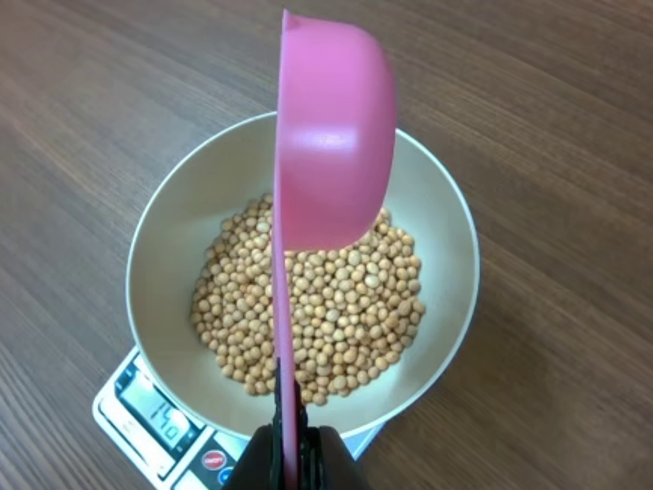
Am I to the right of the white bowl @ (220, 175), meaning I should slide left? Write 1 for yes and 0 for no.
1

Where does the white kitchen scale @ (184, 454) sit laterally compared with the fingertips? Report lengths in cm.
left by 6.9

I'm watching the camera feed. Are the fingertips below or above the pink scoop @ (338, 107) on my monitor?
below

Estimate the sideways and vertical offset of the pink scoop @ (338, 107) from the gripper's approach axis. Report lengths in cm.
right by 0.9, up by 5.9

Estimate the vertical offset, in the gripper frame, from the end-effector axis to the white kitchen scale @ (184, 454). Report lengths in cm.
down by 15.1

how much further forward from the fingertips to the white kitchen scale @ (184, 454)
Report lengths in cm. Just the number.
14.9

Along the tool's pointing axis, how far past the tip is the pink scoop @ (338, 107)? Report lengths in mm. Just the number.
41

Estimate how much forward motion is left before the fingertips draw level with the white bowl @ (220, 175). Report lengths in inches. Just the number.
8.0

